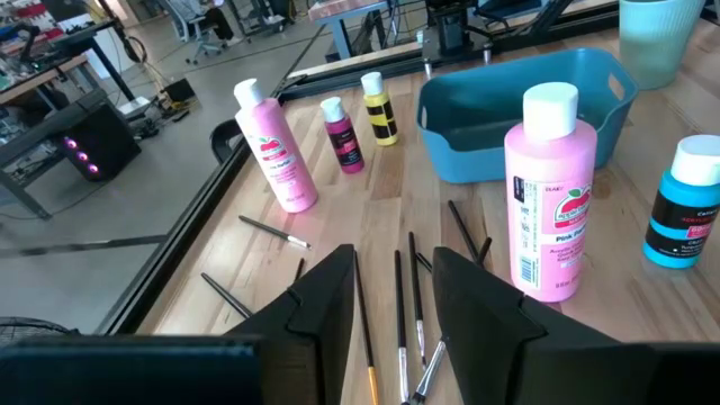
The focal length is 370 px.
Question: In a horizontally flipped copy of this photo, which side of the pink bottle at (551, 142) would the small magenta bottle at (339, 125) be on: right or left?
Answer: right

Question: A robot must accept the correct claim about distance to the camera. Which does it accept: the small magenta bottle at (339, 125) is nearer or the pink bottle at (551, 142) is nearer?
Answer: the pink bottle is nearer

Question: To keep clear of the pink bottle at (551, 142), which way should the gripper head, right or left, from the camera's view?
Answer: left

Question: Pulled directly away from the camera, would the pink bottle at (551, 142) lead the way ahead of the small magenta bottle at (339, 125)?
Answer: no

